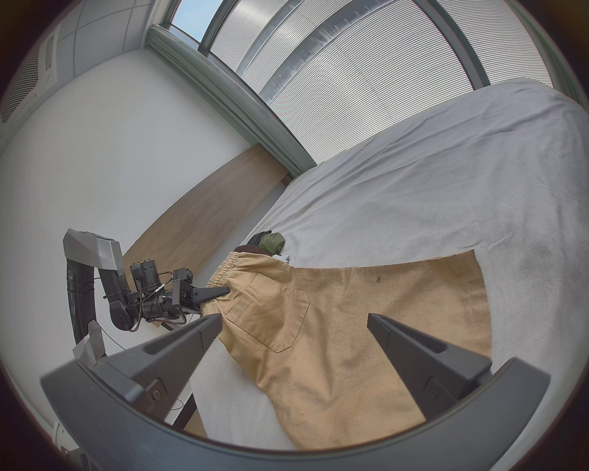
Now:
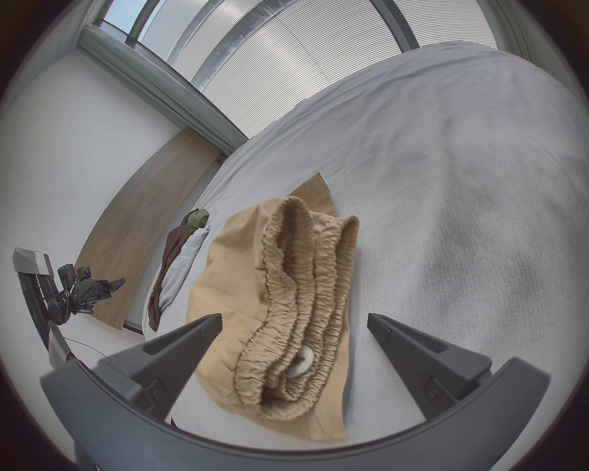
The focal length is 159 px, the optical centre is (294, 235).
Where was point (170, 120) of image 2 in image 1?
[241, 134]
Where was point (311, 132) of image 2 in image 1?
[420, 179]
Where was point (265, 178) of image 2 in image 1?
[370, 222]
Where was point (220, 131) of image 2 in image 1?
[290, 152]
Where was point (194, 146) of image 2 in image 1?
[264, 163]
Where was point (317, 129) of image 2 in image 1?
[426, 176]
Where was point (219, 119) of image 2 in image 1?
[291, 140]
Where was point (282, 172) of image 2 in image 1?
[396, 222]
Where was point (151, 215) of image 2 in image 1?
[214, 224]
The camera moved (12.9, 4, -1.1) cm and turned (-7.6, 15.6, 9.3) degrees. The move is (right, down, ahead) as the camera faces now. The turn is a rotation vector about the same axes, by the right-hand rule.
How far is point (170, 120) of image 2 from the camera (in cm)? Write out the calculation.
Match in image 1: (241, 134)
Lens distortion: too large to triangulate
Depth by eye ≈ 96.3 cm
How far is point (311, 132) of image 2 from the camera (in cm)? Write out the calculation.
Match in image 1: (420, 179)
Lens distortion: too large to triangulate
Depth by eye ≈ 33.6 cm
